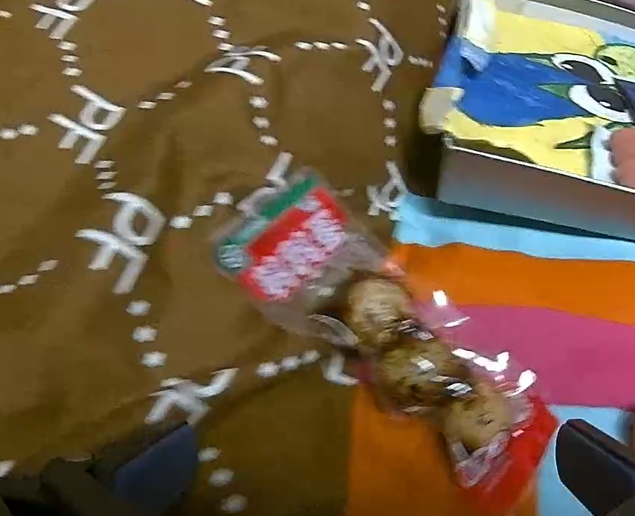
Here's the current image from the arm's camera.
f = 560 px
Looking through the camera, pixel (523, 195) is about 25.0 cm away.
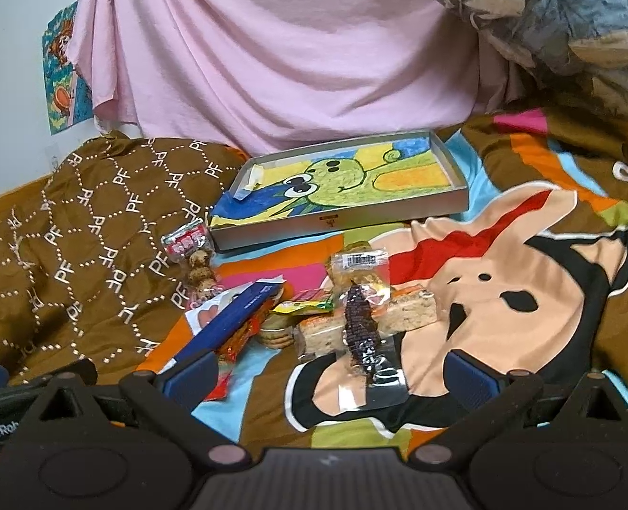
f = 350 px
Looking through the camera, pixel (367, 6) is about 59.2 cm away.
